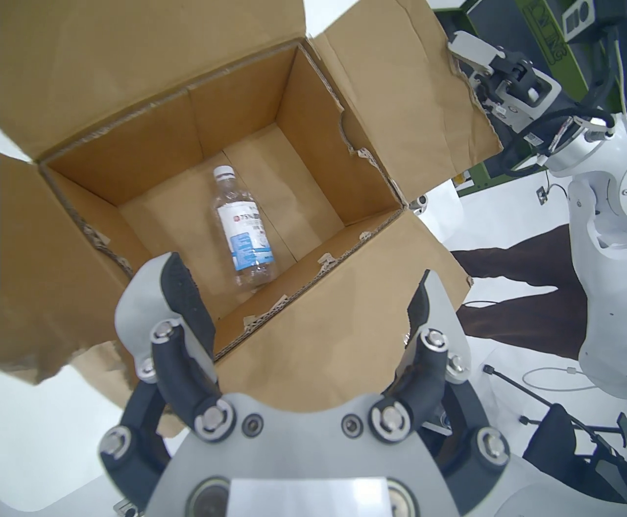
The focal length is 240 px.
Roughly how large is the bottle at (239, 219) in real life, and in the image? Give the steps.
Actual size ≈ 18.7 cm
Opposite edges: (224, 165), (259, 286)
Size in the image = √((259 − 224)² + (286 − 165)²) = 126 px
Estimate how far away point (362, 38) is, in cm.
23.7
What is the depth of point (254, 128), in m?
0.38
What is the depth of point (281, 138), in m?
0.41
